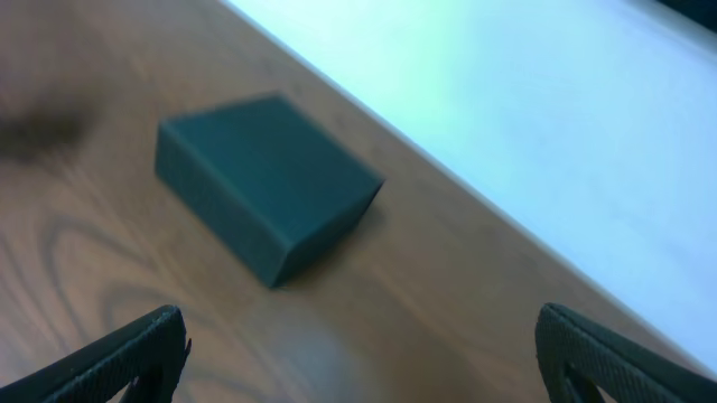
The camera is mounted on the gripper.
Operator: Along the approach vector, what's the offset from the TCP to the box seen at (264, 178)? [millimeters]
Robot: 282 mm
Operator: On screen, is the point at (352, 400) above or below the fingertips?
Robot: below
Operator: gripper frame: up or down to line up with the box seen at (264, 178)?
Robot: down
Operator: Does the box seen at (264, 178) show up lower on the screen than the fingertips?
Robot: no
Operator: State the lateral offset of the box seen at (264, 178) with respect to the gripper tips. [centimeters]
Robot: 9.6 cm left
